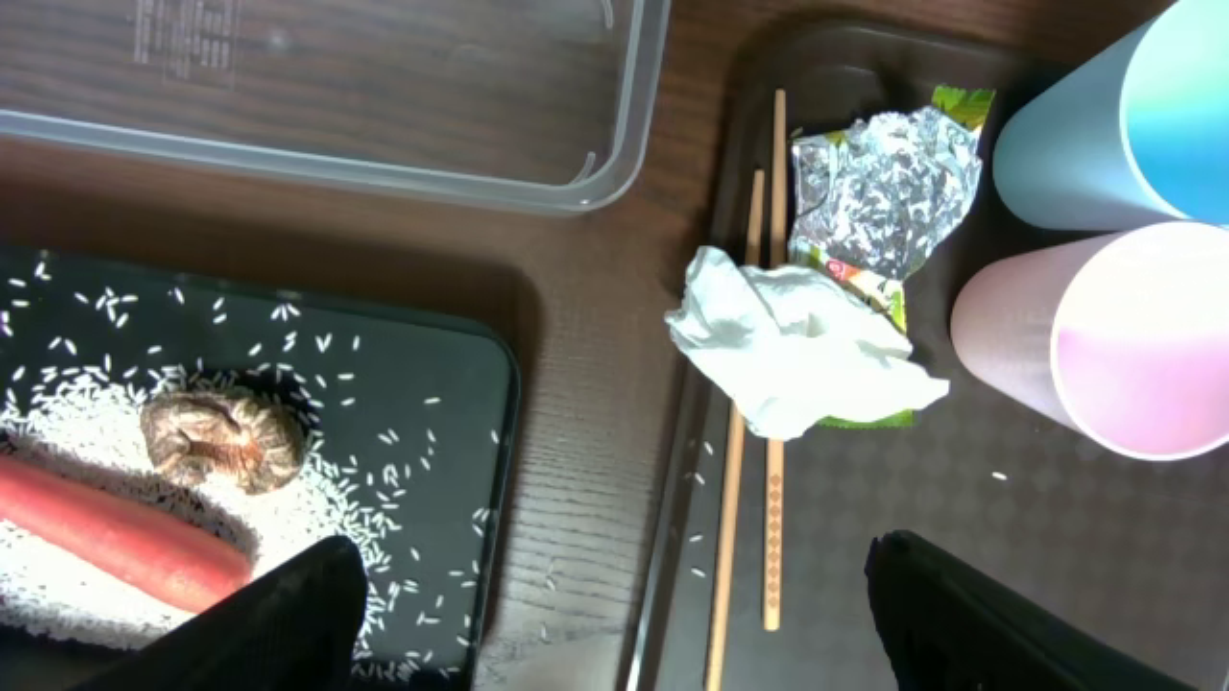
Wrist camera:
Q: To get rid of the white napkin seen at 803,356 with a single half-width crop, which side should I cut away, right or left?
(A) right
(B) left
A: (A) right
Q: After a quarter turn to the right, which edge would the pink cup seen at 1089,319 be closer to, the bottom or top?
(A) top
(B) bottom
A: (B) bottom
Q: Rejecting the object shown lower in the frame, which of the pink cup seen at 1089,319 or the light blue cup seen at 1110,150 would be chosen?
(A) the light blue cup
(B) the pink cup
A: (A) the light blue cup
